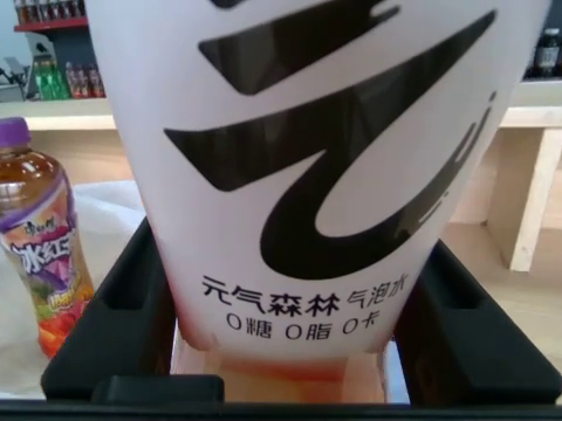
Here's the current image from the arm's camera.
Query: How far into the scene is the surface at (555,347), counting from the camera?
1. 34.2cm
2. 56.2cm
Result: 1. 34.2cm
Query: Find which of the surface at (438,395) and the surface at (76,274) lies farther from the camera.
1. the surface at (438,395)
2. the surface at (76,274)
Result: 2. the surface at (76,274)
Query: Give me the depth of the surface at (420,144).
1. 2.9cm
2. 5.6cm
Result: 2. 5.6cm
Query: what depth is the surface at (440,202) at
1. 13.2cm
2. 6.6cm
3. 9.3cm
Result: 2. 6.6cm
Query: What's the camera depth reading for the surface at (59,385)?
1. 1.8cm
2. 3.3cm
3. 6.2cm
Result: 3. 6.2cm
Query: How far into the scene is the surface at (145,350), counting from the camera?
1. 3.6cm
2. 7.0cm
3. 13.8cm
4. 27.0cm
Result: 2. 7.0cm
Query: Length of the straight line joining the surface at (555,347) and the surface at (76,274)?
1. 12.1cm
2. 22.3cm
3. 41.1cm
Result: 3. 41.1cm
